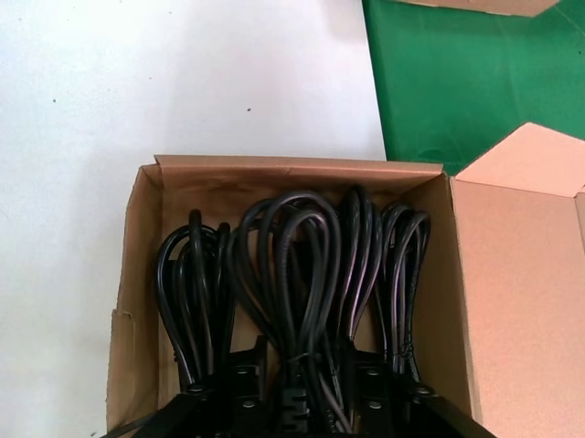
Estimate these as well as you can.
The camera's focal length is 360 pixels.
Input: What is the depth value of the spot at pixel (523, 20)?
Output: About 13.3 in
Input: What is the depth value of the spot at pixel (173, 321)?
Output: About 7.2 in
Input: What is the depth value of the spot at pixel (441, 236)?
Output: About 9.1 in
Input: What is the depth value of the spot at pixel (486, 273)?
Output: About 9.2 in
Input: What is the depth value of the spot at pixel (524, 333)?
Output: About 9.5 in
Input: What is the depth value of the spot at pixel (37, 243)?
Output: About 8.2 in
